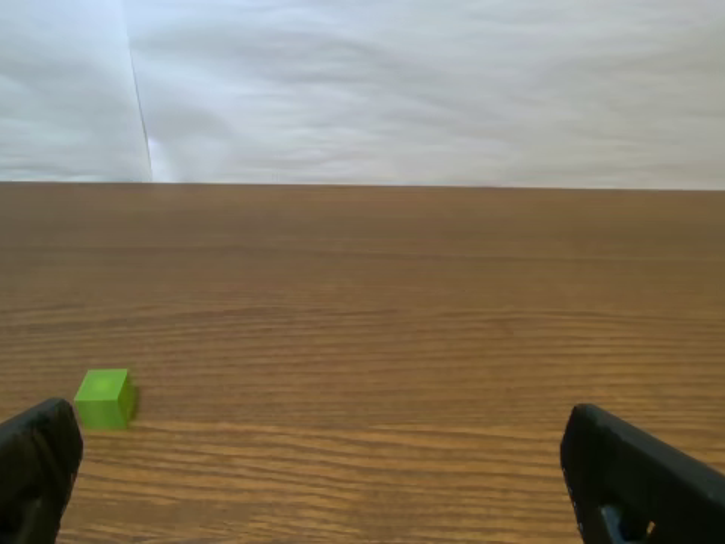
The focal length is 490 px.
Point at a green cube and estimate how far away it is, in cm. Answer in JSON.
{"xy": [106, 393], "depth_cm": 29.5}
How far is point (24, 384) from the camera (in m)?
0.34
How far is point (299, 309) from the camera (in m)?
0.41
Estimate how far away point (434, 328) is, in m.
0.39
